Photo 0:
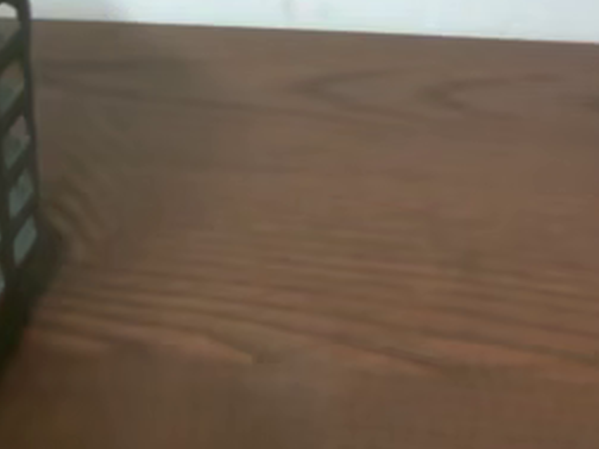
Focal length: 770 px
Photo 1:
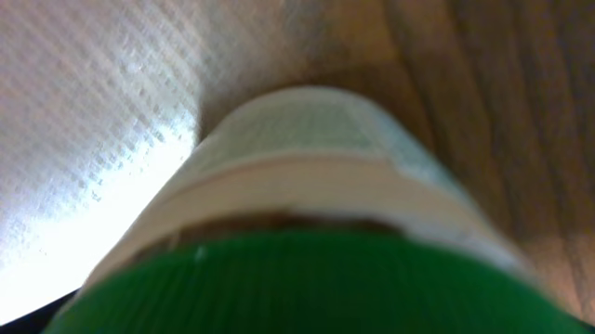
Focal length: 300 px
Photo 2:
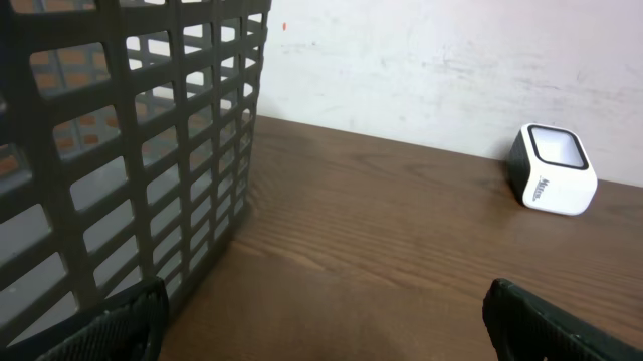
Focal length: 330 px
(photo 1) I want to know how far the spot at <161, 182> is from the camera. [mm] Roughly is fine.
Close to 94 mm.
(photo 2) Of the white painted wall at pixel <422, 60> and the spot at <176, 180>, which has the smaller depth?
It looks like the spot at <176, 180> is nearer.
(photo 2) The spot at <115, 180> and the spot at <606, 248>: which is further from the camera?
The spot at <606, 248>, I'd say.
